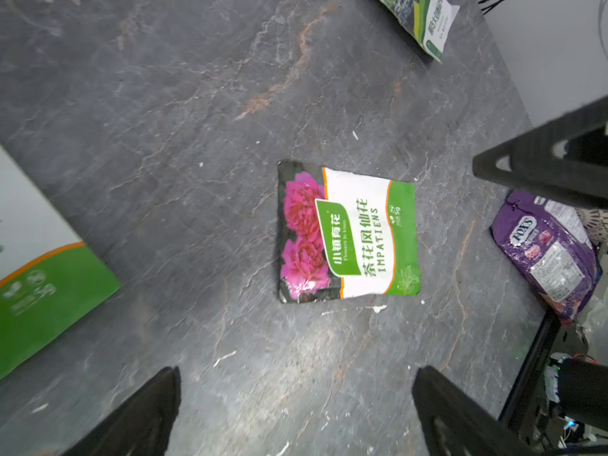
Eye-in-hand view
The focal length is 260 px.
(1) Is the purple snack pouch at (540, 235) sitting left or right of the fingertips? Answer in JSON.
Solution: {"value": "right"}
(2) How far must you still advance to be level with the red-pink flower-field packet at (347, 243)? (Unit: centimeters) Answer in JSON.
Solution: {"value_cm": 12.5}
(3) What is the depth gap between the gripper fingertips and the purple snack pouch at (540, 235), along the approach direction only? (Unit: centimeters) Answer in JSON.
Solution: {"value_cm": 21.6}
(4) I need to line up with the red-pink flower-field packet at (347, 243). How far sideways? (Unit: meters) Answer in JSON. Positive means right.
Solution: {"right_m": 0.044}
